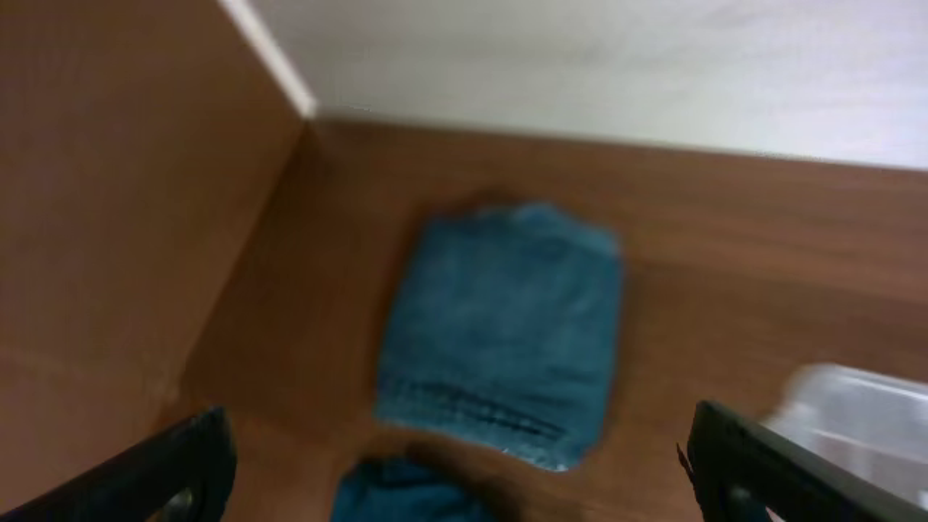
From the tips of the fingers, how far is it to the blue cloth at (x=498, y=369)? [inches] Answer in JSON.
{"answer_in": 13.6}

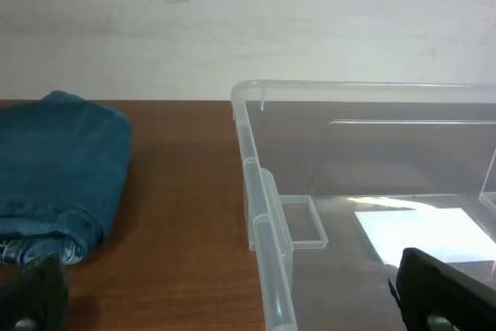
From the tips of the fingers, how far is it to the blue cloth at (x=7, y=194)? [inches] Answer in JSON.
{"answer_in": 11.6}

